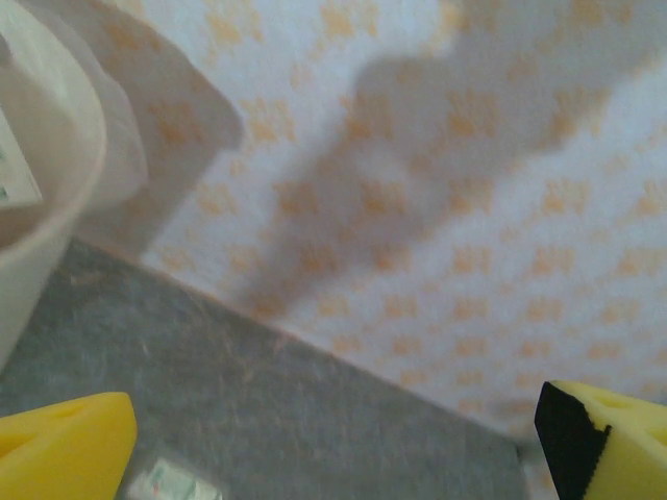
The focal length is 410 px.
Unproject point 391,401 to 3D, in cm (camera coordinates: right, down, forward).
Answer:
(10.5, 25.1, 68.2)

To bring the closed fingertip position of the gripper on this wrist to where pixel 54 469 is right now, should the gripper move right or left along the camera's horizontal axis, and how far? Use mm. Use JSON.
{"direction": "left", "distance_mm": 49}

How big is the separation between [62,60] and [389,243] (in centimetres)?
35.2

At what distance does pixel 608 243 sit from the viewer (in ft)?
1.494

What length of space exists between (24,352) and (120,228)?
0.171 m

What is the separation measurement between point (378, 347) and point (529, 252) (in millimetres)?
272

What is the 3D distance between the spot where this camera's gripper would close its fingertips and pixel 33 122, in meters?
0.321

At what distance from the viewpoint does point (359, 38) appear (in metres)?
0.335

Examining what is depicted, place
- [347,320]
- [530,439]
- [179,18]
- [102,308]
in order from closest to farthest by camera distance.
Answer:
[179,18]
[102,308]
[347,320]
[530,439]

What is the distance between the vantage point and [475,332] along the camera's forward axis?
0.594 metres

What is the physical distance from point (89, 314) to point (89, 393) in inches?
3.63

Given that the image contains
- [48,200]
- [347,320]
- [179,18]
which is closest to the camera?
[48,200]

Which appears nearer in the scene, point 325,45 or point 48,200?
point 48,200

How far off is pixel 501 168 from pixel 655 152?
0.134m

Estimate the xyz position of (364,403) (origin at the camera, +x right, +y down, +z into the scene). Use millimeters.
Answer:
(56, 241, 645)

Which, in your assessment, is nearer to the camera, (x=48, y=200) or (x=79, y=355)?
(x=48, y=200)

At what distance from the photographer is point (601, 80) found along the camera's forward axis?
33.8cm

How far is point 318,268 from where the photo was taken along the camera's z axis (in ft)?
1.742

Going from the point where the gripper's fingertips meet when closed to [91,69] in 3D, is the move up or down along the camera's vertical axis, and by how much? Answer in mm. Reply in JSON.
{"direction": "up", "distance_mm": 155}

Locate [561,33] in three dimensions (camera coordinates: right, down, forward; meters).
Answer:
(0.182, -0.170, 0.318)

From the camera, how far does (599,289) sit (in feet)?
1.663

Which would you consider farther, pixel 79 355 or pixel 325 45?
pixel 79 355

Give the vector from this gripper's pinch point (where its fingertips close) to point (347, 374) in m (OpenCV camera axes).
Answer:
(0.029, 0.163, 0.564)

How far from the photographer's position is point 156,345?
501mm

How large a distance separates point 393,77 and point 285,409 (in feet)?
1.428

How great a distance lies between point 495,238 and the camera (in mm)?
467

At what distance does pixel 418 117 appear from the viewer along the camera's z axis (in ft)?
1.236
